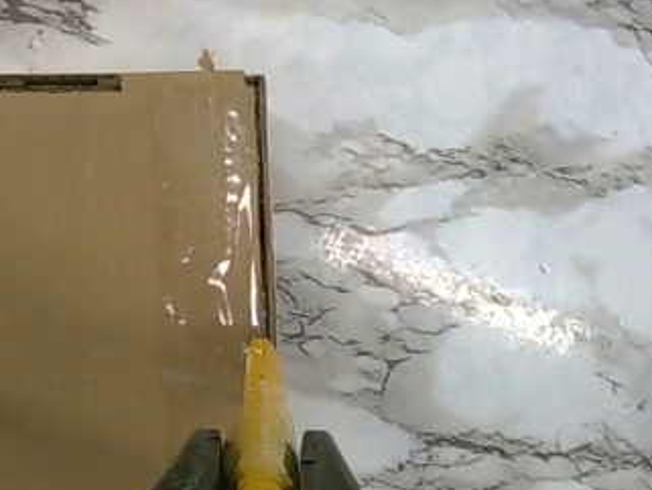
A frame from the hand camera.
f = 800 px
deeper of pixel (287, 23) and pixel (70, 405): Pixel (287, 23).
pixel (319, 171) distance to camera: 25.8 cm.
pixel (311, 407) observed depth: 25.9 cm.
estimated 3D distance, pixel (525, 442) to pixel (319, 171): 11.4 cm.
